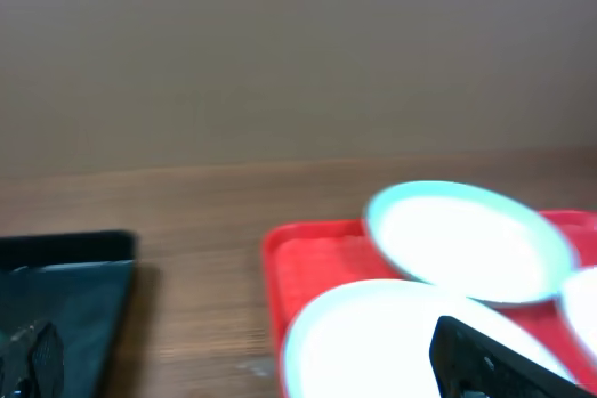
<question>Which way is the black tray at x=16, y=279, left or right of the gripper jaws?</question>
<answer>Left</answer>
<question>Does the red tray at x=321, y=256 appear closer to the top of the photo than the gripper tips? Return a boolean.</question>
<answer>True</answer>
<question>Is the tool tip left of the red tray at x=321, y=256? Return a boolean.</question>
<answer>True</answer>
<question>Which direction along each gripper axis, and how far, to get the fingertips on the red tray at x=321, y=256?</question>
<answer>0.078 m right; 0.147 m down; 0.258 m forward</answer>
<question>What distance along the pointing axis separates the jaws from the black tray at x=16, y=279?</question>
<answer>Approx. 0.228 m</answer>
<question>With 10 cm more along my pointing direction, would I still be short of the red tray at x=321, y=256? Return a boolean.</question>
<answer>True</answer>
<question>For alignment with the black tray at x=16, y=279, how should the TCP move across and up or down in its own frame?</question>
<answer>0.232 m left; 0.157 m down</answer>
